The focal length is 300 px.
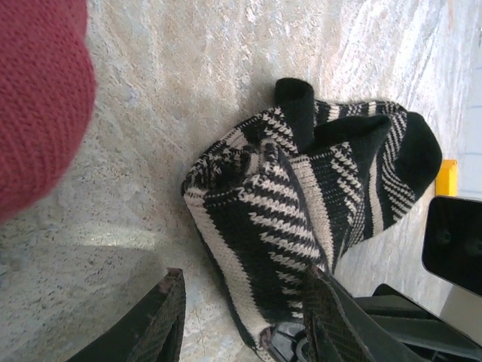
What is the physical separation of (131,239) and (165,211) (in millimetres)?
14

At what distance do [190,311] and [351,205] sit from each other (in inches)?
3.04

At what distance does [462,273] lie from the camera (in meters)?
0.141

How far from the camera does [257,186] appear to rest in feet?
0.279

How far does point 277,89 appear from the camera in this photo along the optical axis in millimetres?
128

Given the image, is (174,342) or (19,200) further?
(174,342)

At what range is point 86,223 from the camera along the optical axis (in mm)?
83

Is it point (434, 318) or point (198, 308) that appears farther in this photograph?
point (434, 318)

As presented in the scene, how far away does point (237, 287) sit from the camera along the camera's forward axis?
10.5cm

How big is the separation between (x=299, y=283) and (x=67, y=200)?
0.251 ft

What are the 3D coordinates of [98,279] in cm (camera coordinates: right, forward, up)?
(-4.2, 8.7, -2.9)

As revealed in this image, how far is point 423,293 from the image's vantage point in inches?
13.66

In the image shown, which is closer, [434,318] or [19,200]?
[19,200]

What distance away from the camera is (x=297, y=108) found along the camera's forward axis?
0.113 m

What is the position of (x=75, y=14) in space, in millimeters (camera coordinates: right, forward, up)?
(-34, 60, 35)

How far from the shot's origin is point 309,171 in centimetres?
11.7

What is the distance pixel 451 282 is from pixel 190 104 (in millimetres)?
153
